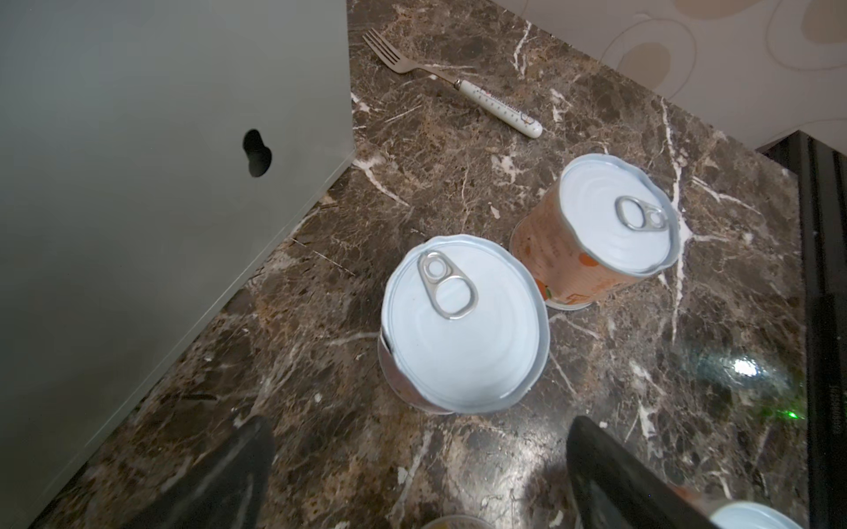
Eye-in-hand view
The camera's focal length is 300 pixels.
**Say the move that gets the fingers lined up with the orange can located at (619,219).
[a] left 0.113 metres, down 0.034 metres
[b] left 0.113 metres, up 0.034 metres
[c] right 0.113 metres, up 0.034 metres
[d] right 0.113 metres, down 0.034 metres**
[c] right 0.113 metres, up 0.034 metres

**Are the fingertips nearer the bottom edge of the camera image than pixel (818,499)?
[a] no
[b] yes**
[a] no

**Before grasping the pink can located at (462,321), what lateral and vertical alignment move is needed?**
Right 0.020 metres, up 0.009 metres.

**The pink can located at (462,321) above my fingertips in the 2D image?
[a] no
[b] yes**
[b] yes

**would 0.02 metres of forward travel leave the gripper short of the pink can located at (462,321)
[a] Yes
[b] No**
[a] Yes

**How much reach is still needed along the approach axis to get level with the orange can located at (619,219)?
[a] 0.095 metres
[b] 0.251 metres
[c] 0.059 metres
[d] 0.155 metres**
[a] 0.095 metres

